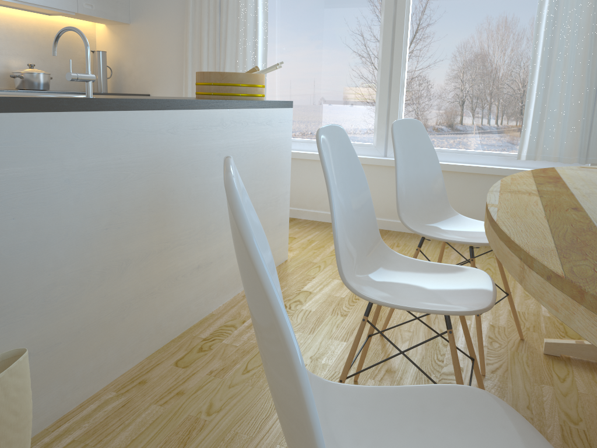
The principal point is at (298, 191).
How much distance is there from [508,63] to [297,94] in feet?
5.18

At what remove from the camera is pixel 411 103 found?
3.82 m

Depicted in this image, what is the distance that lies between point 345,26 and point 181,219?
2.46 m

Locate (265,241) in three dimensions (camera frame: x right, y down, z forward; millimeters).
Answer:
(-50, 77, 788)

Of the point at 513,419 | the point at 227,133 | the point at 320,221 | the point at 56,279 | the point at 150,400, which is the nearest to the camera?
the point at 513,419

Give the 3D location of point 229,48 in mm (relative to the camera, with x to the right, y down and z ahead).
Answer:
(-547, -1134, 4087)

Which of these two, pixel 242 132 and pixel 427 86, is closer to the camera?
pixel 242 132

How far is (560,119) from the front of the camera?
3282 mm

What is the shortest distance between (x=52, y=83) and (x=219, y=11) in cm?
153

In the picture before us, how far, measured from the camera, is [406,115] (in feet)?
12.6

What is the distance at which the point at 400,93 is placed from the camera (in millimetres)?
3824

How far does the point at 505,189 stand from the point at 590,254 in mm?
654

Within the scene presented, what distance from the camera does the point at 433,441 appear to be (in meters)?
0.81

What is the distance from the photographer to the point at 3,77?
3.88 m

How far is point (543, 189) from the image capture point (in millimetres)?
1560

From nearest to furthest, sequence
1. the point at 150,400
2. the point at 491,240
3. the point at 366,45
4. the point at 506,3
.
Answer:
the point at 491,240
the point at 150,400
the point at 506,3
the point at 366,45

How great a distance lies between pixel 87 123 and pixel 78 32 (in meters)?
0.29

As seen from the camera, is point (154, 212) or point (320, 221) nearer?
point (154, 212)

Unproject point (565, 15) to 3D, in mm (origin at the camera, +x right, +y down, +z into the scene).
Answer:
(1658, -1093, 3208)

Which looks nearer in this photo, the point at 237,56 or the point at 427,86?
the point at 427,86

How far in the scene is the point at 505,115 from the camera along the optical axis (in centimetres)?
360

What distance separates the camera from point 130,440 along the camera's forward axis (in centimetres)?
146

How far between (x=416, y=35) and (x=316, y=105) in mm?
914
